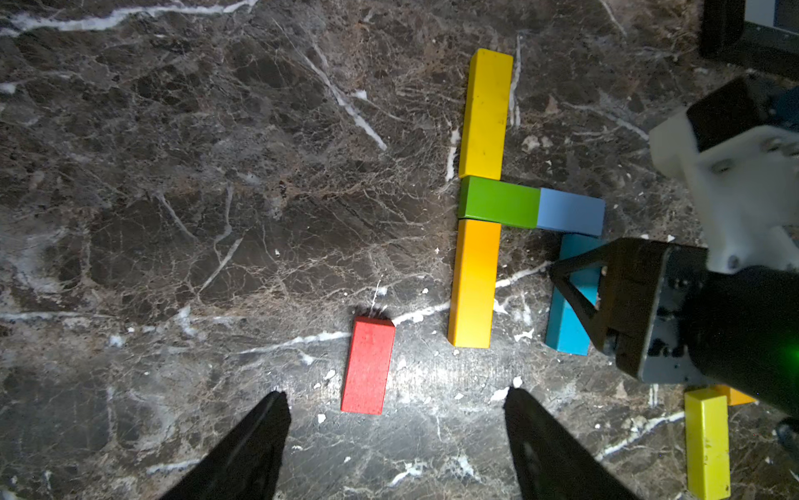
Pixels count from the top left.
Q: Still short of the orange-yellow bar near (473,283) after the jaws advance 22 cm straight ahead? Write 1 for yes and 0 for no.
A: 0
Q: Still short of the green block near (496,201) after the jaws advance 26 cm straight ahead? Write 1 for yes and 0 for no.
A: 0
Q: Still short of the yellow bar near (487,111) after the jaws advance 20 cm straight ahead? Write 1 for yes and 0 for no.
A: 0
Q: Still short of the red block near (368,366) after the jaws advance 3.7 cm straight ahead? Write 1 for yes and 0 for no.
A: 1
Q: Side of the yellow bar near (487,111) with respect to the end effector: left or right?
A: Right for the yellow bar near (487,111).
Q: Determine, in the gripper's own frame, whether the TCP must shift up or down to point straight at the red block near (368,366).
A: It's down.
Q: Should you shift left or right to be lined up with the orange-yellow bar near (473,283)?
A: right
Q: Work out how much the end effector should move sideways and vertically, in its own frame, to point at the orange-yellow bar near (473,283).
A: Go 6.1 cm right and 3.4 cm down.
